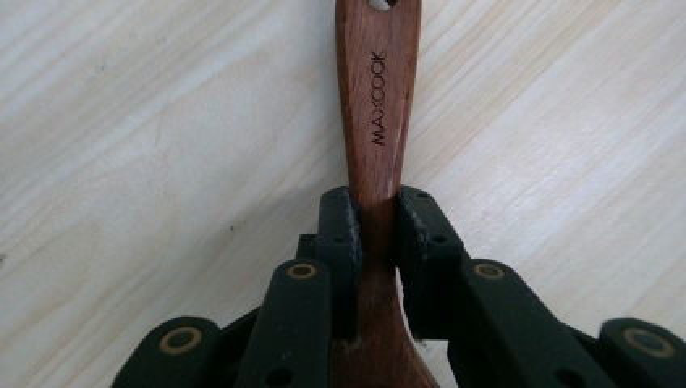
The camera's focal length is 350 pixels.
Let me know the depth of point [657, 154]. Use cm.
Approximately 12.5 cm.
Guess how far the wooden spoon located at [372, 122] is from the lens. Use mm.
Approximately 89 mm.
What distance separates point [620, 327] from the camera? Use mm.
Approximately 57 mm.
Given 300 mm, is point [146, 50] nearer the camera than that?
Yes.
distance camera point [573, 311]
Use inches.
Approximately 4.9 in.
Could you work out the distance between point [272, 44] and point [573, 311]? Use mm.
Approximately 139 mm.
